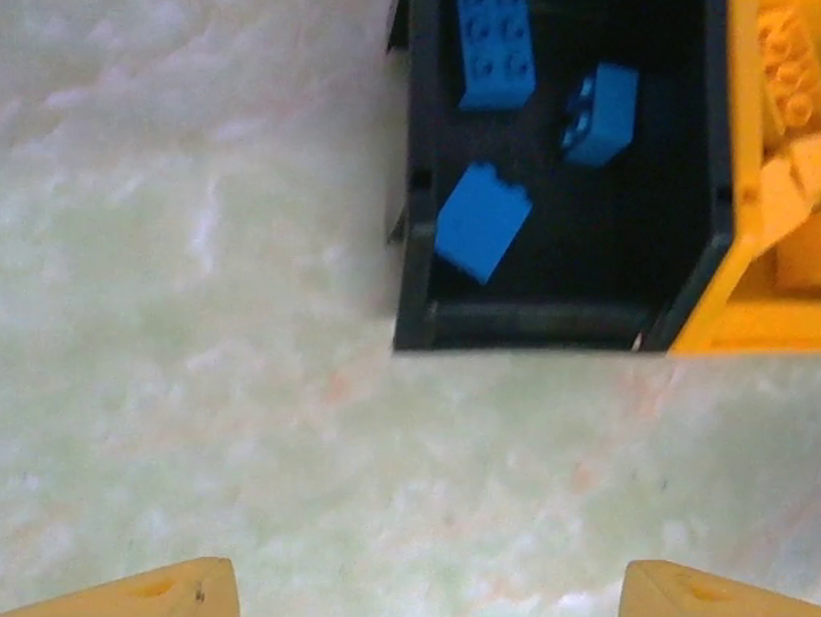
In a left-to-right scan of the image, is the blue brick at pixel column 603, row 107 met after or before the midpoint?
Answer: after
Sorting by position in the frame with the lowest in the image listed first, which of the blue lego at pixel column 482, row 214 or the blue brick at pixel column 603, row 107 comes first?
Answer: the blue lego
